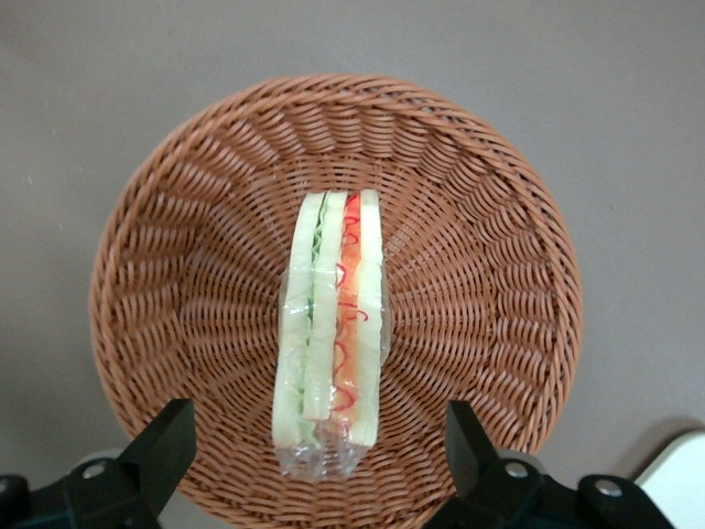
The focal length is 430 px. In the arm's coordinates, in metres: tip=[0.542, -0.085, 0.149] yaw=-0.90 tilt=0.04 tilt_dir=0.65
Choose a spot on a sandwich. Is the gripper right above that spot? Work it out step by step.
Sandwich: pixel (331, 331)
Spot straight below the gripper: (328, 377)
Gap right in the image ≈ 0.000 m
Gap up in the image ≈ 0.016 m
Image right, in the arm's axes = (cos(yaw), sin(yaw)) = (cos(-0.90), sin(-0.90)) = (0.622, -0.783)
Image up, in the arm's axes = (-sin(yaw), cos(yaw)) = (0.783, 0.622)
Move = gap right × image right + gap up × image up = 0.000 × (0.622, -0.783) + 0.016 × (0.783, 0.622) = (0.013, 0.010) m
Goal = tip + move = (0.542, -0.085) + (0.013, 0.010) = (0.555, -0.075) m
Distance to move = √(0.013² + 0.010²) = 0.016 m
Lined up (within 0.02 m)? 0.016 < 0.02, so yes
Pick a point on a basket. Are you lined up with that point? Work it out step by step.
Basket: pixel (199, 274)
Spot straight below the gripper: (328, 377)
Gap right in the image ≈ -0.094 m
Gap up in the image ≈ 0.033 m
Image right, in the arm's axes = (cos(yaw), sin(yaw)) = (cos(-0.90), sin(-0.90)) = (0.622, -0.783)
Image up, in the arm's axes = (-sin(yaw), cos(yaw)) = (0.783, 0.622)
Move = gap right × image right + gap up × image up = -0.094 × (0.622, -0.783) + 0.033 × (0.783, 0.622) = (-0.033, 0.094) m
Goal = tip + move = (0.542, -0.085) + (-0.033, 0.094) = (0.509, 0.009) m
Distance to move = √((-0.033)² + 0.094²) = 0.100 m
Lined up (within 0.02 m)? 0.100 ≥ 0.02, so no
